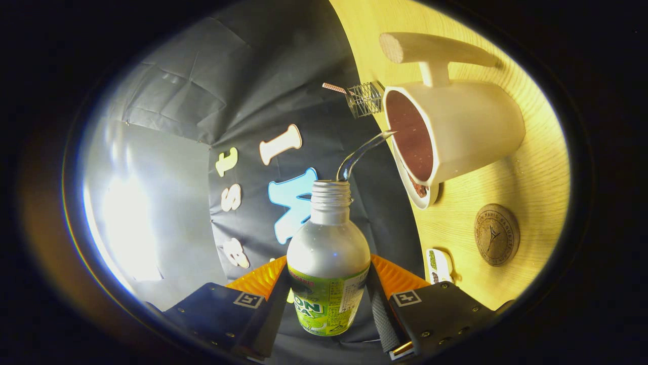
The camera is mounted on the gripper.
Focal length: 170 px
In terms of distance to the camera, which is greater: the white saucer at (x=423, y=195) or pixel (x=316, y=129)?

Pixel (x=316, y=129)

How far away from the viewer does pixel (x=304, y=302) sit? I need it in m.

Approximately 0.098 m

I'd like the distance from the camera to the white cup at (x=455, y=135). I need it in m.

Approximately 0.058 m

